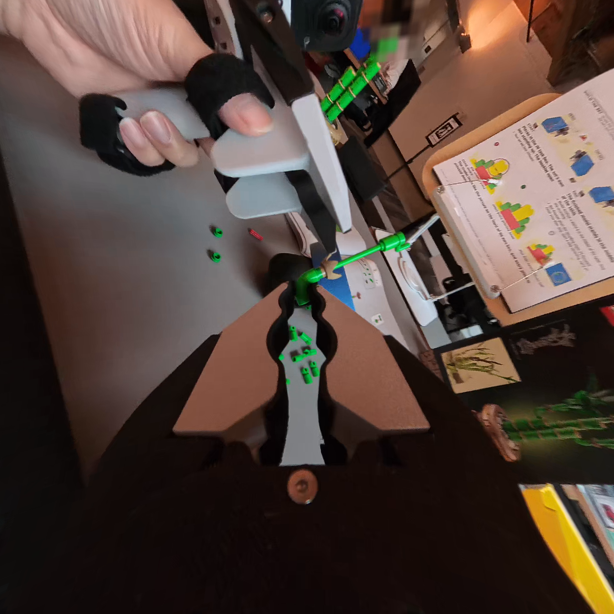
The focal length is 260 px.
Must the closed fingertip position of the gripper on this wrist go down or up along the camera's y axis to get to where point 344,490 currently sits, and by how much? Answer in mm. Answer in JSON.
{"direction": "down", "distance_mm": 48}

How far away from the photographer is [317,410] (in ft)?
0.741

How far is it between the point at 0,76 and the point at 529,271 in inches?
23.69

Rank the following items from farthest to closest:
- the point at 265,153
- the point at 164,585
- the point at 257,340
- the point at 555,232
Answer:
1. the point at 555,232
2. the point at 265,153
3. the point at 257,340
4. the point at 164,585

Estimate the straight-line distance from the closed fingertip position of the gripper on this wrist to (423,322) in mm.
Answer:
447

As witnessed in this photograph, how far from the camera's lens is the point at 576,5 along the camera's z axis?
345.7cm

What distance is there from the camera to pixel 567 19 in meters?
3.677

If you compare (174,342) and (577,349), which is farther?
(577,349)

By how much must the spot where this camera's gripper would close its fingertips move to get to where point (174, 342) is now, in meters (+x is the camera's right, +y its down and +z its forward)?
(-0.083, 0.036, 0.012)

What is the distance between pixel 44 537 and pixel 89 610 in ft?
0.282

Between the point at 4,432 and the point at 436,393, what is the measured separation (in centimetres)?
14.5

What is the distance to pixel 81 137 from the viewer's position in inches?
5.47

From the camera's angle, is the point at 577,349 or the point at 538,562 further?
the point at 577,349

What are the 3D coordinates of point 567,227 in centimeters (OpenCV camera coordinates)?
(40.1, -12.3, 39.6)

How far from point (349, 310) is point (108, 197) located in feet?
0.594

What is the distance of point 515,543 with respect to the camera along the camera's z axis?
4.6 cm

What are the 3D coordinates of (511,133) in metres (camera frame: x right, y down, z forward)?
(0.339, -0.287, 0.426)

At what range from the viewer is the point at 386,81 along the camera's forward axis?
2145mm

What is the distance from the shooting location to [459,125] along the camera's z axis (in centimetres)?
269.7

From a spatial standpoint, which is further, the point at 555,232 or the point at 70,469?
the point at 555,232

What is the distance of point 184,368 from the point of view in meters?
0.081

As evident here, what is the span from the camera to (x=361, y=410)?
6.8cm

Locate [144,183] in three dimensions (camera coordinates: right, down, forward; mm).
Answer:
(-125, -94, 197)

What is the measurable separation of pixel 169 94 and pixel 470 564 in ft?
0.690

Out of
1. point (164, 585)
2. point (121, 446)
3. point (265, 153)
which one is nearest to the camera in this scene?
point (164, 585)

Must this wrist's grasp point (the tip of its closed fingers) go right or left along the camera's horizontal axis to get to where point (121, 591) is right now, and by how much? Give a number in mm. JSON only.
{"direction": "left", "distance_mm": 26}

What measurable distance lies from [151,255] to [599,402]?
47.6 centimetres
